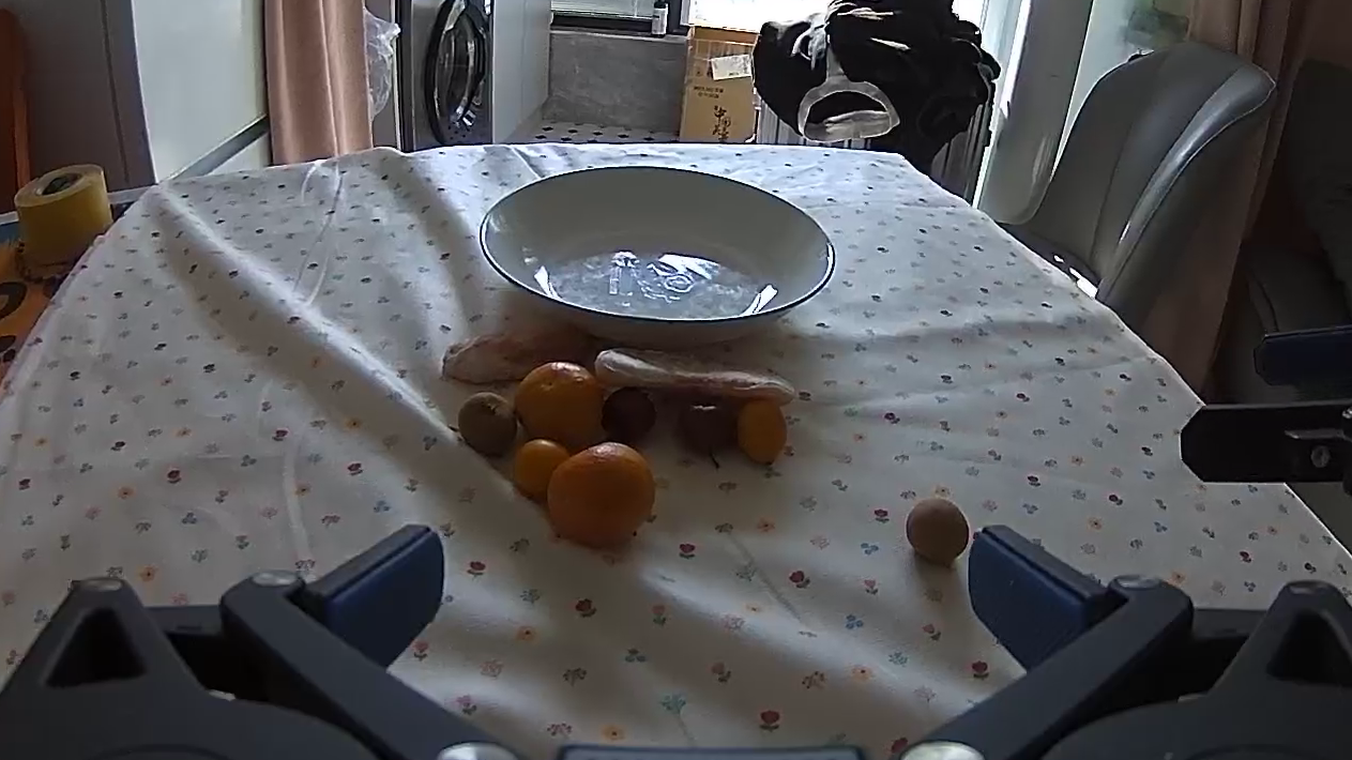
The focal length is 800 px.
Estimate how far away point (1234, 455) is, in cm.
16.5
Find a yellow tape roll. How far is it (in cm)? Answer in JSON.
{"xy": [61, 210], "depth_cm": 43.2}
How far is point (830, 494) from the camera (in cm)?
34.8
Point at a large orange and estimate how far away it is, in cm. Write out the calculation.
Position in the image: (602, 490)
Opposite edges: (547, 495), (654, 495)
Apparent size = 654 − 547 = 107 px
True size ≈ 4.1 cm
Distance = focal length × true size / apparent size = 800 × 4.1 / 107 = 30.7 cm
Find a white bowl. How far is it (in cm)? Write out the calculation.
Position in the image: (643, 254)
Opposite edges: (479, 236), (829, 276)
Apparent size = √((829 − 479)² + (276 − 236)²) = 352 px
True size ≈ 20.4 cm
Distance = focal length × true size / apparent size = 800 × 20.4 / 352 = 46.4 cm
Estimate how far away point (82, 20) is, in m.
0.757
